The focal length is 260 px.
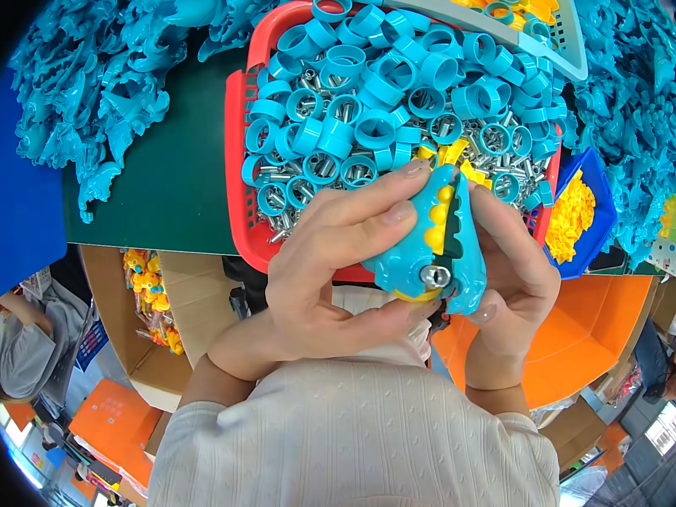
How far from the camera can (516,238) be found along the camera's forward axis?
3.89 inches

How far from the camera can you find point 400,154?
0.16 meters

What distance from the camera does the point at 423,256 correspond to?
9.9 cm

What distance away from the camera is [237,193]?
0.18 m

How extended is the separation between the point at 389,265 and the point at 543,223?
0.672 ft

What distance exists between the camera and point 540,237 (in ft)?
0.65

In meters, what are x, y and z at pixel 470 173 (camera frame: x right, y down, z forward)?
(0.101, -0.062, 0.176)

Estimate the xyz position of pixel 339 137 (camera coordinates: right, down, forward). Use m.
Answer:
(0.000, -0.075, 0.156)

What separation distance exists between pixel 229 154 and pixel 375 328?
6.02 inches

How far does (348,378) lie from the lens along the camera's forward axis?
20.3 cm

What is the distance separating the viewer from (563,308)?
755 mm

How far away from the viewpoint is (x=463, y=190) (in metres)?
0.10

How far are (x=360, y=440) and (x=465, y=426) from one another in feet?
0.30

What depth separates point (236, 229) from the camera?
7.77 inches

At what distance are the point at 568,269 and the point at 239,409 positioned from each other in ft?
1.30

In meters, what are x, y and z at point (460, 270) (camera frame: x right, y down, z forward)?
(0.047, 0.007, 0.092)
